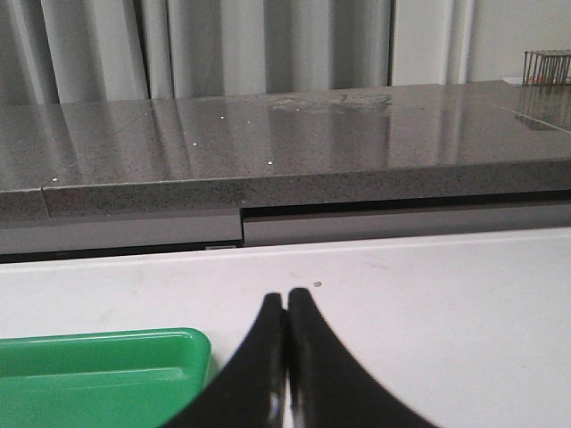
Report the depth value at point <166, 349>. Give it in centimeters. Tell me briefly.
Approximately 37.5 cm.
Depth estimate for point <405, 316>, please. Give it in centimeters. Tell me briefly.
Point <405, 316> sits about 42.4 cm away.
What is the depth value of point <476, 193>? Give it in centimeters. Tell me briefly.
53.6 cm or so.
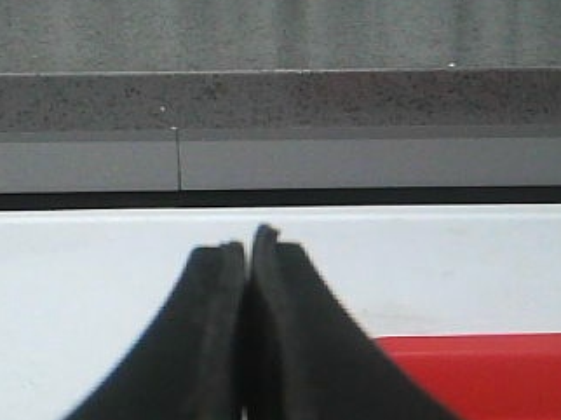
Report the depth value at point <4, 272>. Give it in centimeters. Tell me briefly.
Approximately 50.7 cm.
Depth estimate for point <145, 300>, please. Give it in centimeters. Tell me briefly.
Point <145, 300> sits about 48.2 cm away.
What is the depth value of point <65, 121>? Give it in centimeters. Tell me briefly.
54.3 cm or so.
